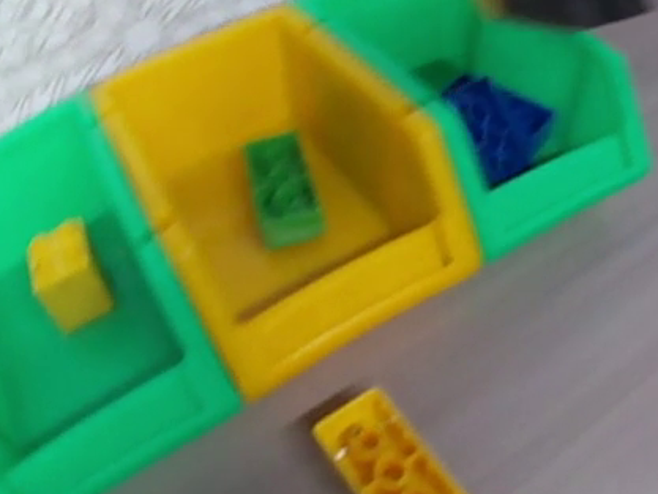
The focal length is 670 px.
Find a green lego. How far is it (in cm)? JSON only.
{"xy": [283, 199], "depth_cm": 32.0}
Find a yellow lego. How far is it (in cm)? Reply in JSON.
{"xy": [381, 455], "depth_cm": 25.9}
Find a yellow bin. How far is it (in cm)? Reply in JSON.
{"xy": [265, 74], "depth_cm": 34.6}
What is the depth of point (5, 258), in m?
0.306
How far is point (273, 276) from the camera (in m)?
0.319
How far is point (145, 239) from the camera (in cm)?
23.6
